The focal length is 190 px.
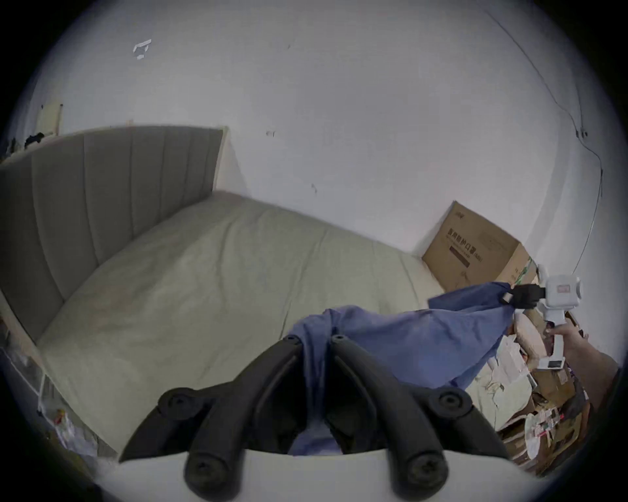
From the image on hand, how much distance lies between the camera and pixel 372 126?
0.844m

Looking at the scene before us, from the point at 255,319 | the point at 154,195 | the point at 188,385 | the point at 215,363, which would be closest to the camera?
the point at 188,385

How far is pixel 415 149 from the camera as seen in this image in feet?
2.937

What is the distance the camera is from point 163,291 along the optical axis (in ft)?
1.126

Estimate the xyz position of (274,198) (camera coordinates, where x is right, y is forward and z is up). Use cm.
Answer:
(-23.1, 104.9, 31.3)

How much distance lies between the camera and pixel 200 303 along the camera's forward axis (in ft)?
1.209

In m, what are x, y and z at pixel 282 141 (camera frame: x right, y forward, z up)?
(-0.174, 0.887, 0.600)

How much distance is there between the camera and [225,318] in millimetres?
366

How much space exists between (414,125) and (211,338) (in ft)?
4.289

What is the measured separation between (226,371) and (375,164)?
1115 millimetres

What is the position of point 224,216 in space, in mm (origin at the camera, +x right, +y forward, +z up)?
(-390, 744, 153)

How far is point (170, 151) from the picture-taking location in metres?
0.466

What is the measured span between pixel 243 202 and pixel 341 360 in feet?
3.310

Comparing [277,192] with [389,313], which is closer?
[389,313]

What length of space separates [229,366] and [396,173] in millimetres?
1166

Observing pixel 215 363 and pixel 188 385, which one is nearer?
pixel 188 385

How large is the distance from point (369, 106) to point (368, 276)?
89.9cm

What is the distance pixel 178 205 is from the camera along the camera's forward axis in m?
0.634

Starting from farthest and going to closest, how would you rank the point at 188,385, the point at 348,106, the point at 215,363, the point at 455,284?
1. the point at 455,284
2. the point at 348,106
3. the point at 215,363
4. the point at 188,385

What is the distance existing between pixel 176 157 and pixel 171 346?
25.10 inches

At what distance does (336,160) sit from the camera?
94.9cm

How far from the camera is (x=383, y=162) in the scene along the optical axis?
94.5cm

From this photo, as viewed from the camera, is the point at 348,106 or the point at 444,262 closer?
the point at 348,106
